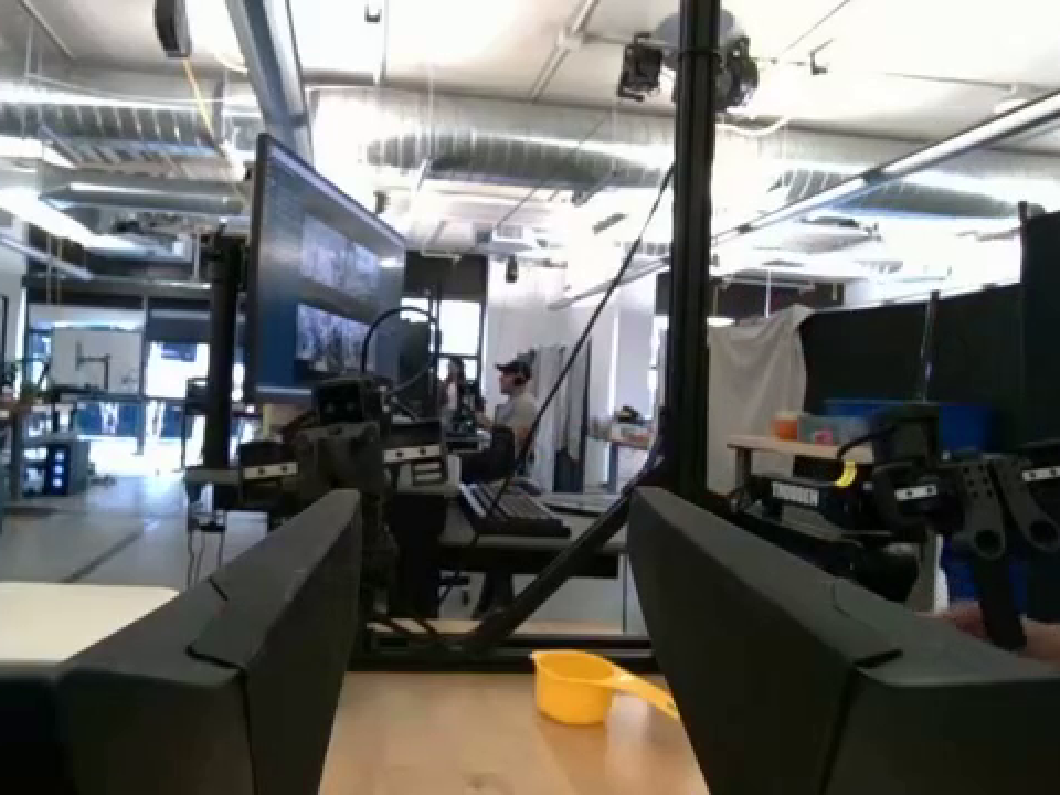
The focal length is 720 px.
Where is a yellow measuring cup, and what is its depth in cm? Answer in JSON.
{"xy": [581, 681], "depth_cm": 64.8}
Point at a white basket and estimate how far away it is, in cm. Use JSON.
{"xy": [12, 621], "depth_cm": 69.1}
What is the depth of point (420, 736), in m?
0.609
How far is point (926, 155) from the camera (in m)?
3.871
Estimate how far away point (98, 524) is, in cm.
489.4
